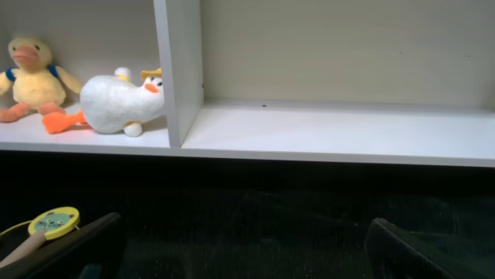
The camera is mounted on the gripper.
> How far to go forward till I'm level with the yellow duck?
29 centimeters.
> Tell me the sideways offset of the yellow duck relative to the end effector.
32 centimeters left.
